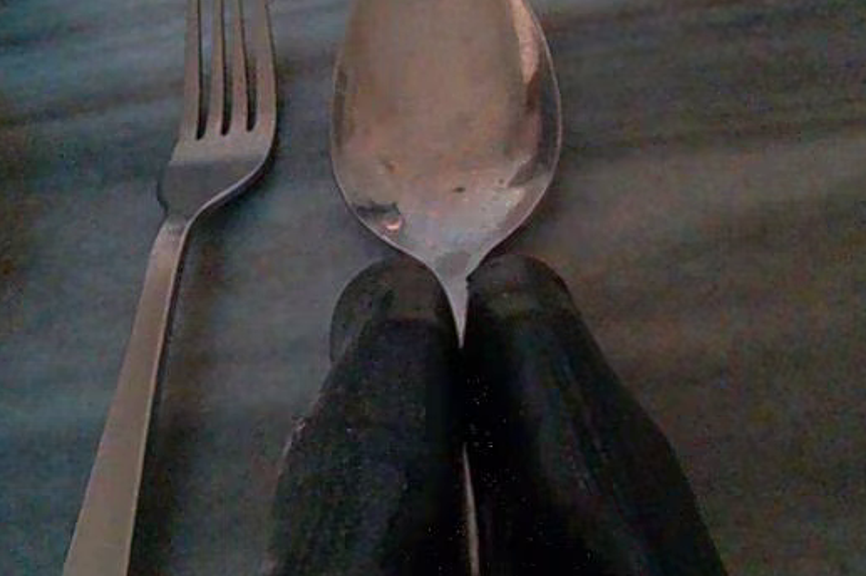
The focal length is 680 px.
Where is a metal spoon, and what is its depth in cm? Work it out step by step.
Location: (444, 119)
Edges: (338, 58), (549, 181)
Apparent size = sqrt((549 - 338)**2 + (181 - 58)**2) = 244 px
Actual size ~ 4.6 cm
Distance = focal length * actual size / apparent size = 680 * 4.6 / 244 = 12.8 cm
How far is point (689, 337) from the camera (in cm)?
10.3
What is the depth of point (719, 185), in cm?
11.6
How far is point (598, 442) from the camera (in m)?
0.06
